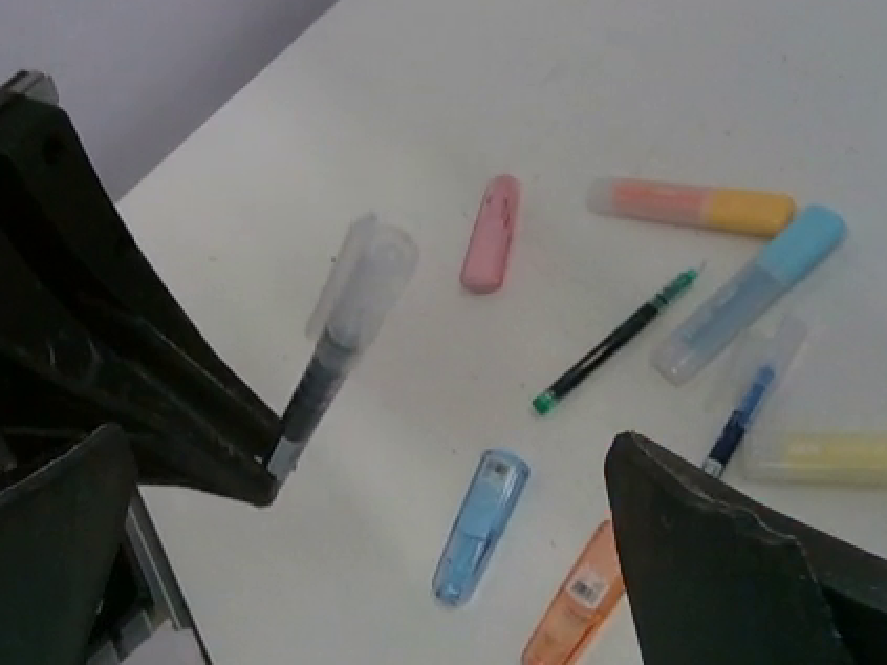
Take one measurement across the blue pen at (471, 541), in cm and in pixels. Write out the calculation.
Actual size ~ 8.5 cm
Edge pixels: (444, 602), (510, 454)
Size in the image = sqrt((510 - 444)**2 + (602 - 454)**2) = 162 px
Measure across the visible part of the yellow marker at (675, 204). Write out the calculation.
Actual size ~ 11.8 cm
Edge pixels: (590, 196), (790, 216)
Size in the image = sqrt((790 - 590)**2 + (216 - 196)**2) = 201 px
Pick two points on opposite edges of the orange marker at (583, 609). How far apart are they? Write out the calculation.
Actual size ~ 2.6 cm
Edge pixels: (556, 592), (604, 622)
Size in the image = sqrt((604 - 556)**2 + (622 - 592)**2) = 57 px
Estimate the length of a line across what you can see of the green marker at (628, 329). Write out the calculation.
Actual size ~ 12.0 cm
Edge pixels: (535, 410), (700, 267)
Size in the image = sqrt((700 - 535)**2 + (410 - 267)**2) = 218 px
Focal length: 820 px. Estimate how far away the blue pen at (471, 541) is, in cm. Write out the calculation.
Distance = focal length * actual size / size in the image = 820 * 8.5 / 162 = 43.0 cm
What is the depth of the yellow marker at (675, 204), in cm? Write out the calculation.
Distance = focal length * actual size / size in the image = 820 * 11.8 / 201 = 48.1 cm
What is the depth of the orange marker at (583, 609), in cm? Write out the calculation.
Distance = focal length * actual size / size in the image = 820 * 2.6 / 57 = 37.4 cm
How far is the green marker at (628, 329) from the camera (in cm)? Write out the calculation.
Distance = focal length * actual size / size in the image = 820 * 12.0 / 218 = 45.1 cm
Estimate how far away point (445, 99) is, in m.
0.615
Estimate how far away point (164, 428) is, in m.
0.228
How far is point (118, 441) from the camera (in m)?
0.142
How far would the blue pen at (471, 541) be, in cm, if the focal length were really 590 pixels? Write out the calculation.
Distance = focal length * actual size / size in the image = 590 * 8.5 / 162 = 31.0 cm
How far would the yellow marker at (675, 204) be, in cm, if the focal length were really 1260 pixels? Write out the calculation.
Distance = focal length * actual size / size in the image = 1260 * 11.8 / 201 = 74.0 cm
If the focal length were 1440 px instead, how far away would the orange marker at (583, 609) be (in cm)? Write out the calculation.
Distance = focal length * actual size / size in the image = 1440 * 2.6 / 57 = 65.7 cm
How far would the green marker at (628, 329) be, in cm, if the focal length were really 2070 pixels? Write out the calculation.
Distance = focal length * actual size / size in the image = 2070 * 12.0 / 218 = 113.9 cm
